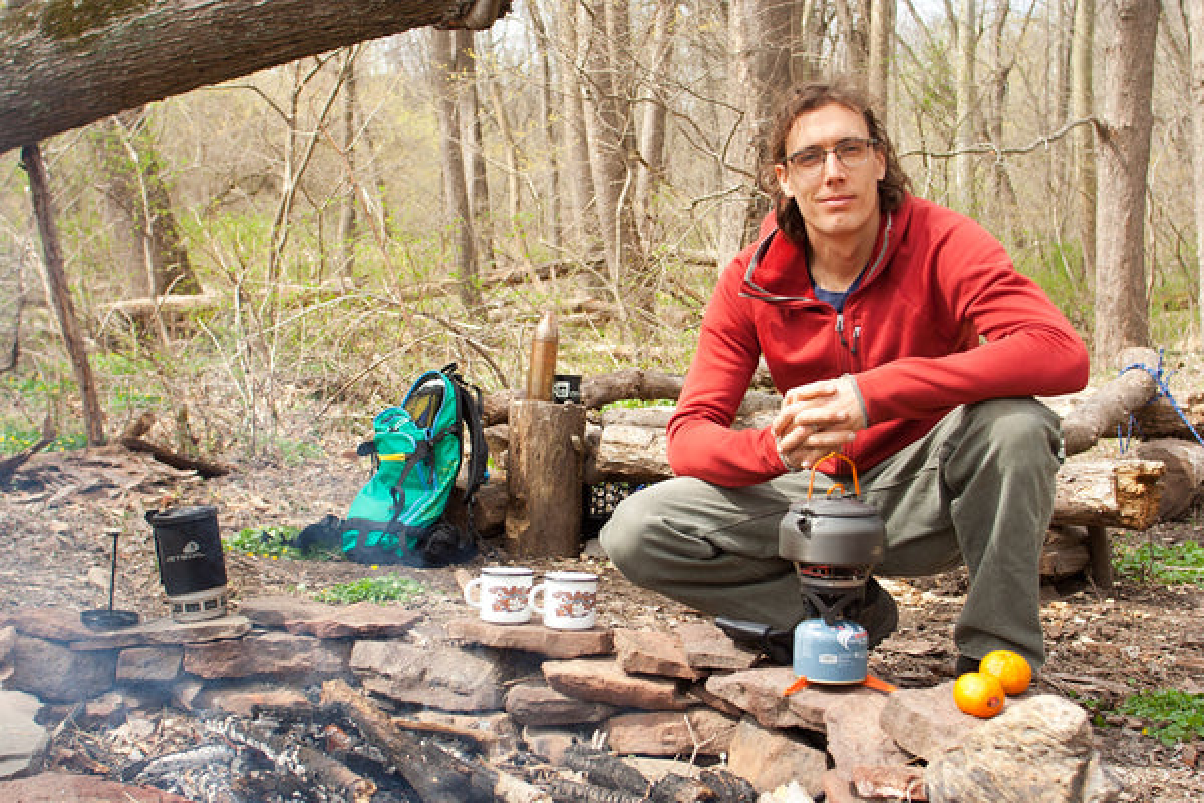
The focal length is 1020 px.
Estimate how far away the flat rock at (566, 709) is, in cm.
297.7
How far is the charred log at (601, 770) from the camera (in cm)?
269.9
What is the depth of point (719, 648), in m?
2.811
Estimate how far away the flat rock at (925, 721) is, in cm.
218.9
